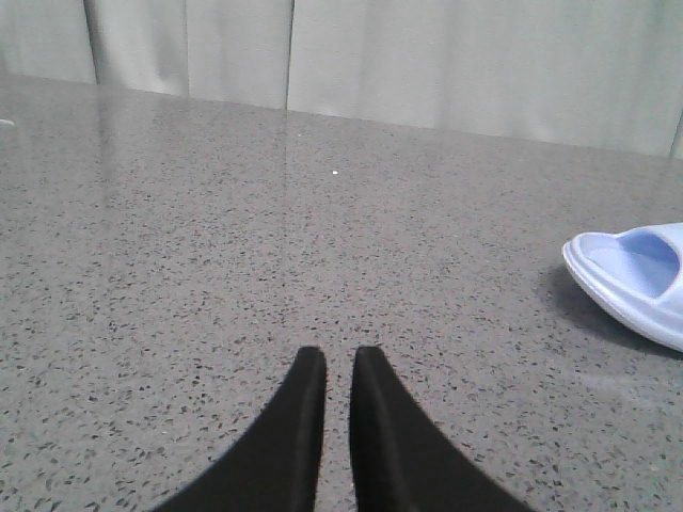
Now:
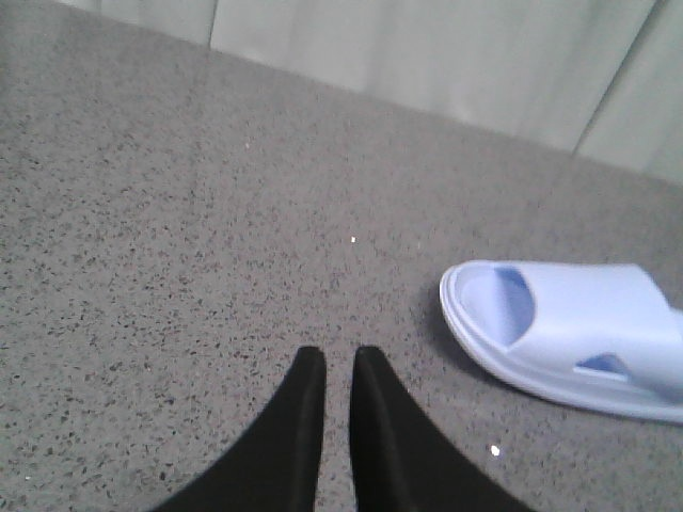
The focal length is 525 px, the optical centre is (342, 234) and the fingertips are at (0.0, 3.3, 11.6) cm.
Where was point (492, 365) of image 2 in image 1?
[642, 321]
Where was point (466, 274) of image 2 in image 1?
[589, 242]
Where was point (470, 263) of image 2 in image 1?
[590, 233]
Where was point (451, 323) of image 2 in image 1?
[586, 283]
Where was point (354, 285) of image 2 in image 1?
[466, 271]
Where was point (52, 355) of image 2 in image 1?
[179, 333]
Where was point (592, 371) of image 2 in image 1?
out of view
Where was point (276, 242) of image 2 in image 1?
[378, 241]
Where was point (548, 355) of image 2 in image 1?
out of view
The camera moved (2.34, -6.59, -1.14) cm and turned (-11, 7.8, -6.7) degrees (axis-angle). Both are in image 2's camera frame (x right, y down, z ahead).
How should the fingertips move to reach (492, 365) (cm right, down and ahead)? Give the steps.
Same point in image 1: (642, 321)
Lens distortion: small
Corrected for the turn = (642, 321) rotated by (11, -7.8, 6.7) degrees = (544, 245)
Parallax in y = 245 − 365 = -120 px
Pixels from centre = 245 − 234 = 11 px
Depth = (focal length × move down − pixels from centre × move ahead) ÷ parallax = (525 × (-6.59) − 11 × (-1.14)) ÷ (-120) = (-3459.75 − (-12.54)) ÷ (-120) = -3447.21 ÷ (-120) = 28.7 cm
Right of the camera = (x − centre x) × depth ÷ focal length = (492 − 342) × 28.7 ÷ 525 = 8.2 cm
Down from the camera = (y − centre y) × depth ÷ focal length = (365 − 234) × 28.7 ÷ 525 = 7.2 cm
Offset = (right, down, depth) − fingertips = (8.2, 7.2, 28.7) − (0.0, 3.3, 11.6) = (8.2, 3.9, 17.1) cm
Is that point where the fingertips would close? no
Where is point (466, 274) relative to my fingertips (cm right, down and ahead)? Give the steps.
Same point in image 1: (589, 242)
Lens distortion: small
Corrected for the turn = (589, 242) rotated by (11, -7.8, 6.7) degrees = (512, 166)
Parallax in y = 166 − 274 = -108 px
Pixels from centre = 166 − 234 = -68 px
Depth = (focal length × move down − pixels from centre × move ahead) ÷ parallax = (525 × (-6.59) − (-68) × (-1.14)) ÷ (-108) = (-3459.75 − 77.52) ÷ (-108) = -3537.27 ÷ (-108) = 32.8 cm
Right of the camera = (x − centre x) × depth ÷ focal length = (466 − 342) × 32.8 ÷ 525 = 7.7 cm
Down from the camera = (y − centre y) × depth ÷ focal length = (274 − 234) × 32.8 ÷ 525 = 2.5 cm
Offset = (right, down, depth) − fingertips = (7.7, 2.5, 32.8) − (0.0, 3.3, 11.6) = (7.7, -0.8, 21.2) cm
Is that point where the fingertips would close? no
